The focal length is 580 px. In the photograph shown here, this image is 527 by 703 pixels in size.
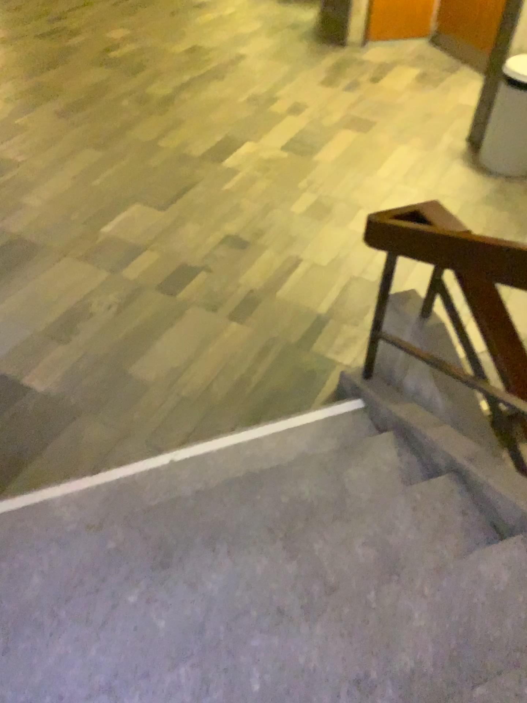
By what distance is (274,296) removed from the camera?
134 inches

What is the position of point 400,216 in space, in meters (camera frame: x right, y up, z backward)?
(0.53, 0.49, -2.24)

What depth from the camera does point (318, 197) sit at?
4.21m

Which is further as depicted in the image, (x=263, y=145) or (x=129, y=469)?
(x=263, y=145)

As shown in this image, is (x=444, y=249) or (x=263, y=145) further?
(x=263, y=145)

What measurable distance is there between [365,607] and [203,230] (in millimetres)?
2812

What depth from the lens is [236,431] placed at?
266 cm

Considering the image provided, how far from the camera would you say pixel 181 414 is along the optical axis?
276 centimetres

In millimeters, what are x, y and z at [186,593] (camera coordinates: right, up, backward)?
(-223, -734, -1716)

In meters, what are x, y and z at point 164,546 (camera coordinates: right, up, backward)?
(-0.33, -0.68, -1.95)

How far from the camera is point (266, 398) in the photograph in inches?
111

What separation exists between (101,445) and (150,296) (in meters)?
1.05

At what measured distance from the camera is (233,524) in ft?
6.64

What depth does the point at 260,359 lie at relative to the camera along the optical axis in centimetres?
303

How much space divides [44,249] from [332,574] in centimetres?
283

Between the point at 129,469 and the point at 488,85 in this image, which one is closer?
the point at 129,469

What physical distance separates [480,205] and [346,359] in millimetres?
1861

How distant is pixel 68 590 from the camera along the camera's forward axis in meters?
1.79

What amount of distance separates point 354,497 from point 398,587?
491 millimetres

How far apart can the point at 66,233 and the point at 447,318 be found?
2.61 meters

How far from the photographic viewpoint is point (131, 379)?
9.56 feet

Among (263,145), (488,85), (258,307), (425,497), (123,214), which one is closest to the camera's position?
(425,497)

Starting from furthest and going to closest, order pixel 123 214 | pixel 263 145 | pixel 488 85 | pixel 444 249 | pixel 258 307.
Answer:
1. pixel 263 145
2. pixel 488 85
3. pixel 123 214
4. pixel 258 307
5. pixel 444 249
